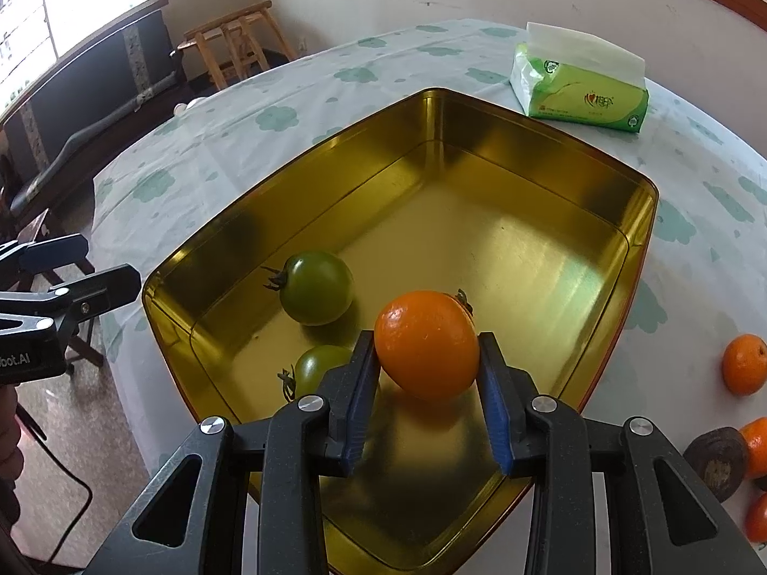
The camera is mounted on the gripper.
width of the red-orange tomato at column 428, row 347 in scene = 3.3 cm.
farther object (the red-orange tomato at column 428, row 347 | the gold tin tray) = The gold tin tray.
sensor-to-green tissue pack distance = 25.8 cm.
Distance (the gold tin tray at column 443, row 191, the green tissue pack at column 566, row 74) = 17.6 cm.
